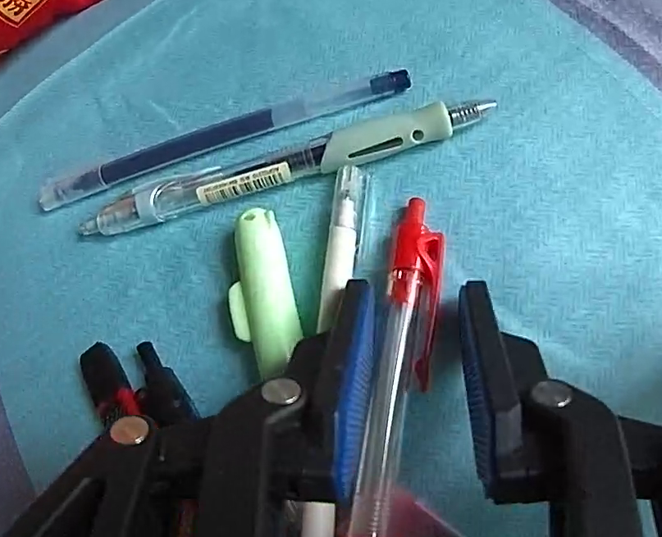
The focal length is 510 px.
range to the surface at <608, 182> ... 12.7 centimetres
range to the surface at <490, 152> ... 13.9 centimetres
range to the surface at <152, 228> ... 15.9 centimetres
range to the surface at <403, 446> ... 12.1 centimetres
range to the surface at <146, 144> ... 17.0 centimetres
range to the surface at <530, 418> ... 7.7 centimetres
